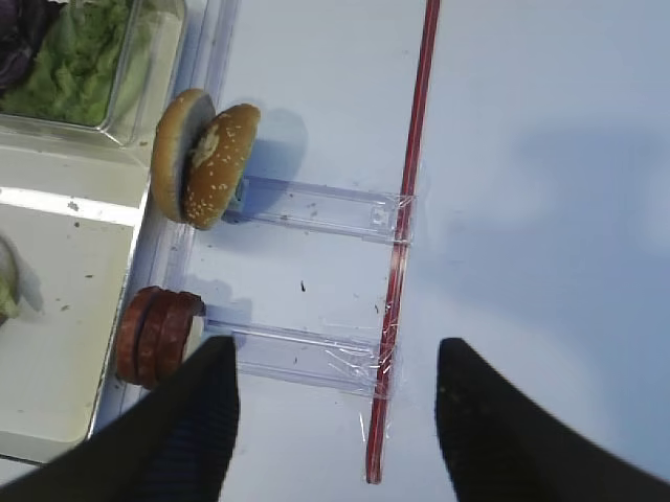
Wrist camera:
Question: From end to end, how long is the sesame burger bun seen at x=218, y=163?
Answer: 3.4 inches.

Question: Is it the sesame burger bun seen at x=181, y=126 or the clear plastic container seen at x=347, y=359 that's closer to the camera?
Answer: The sesame burger bun.

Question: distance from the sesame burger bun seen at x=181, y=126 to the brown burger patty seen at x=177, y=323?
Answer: 4.9 inches.

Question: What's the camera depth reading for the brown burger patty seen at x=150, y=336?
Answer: 12.7 inches.

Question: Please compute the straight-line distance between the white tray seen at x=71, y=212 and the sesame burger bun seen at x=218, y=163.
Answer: 6.2 inches.

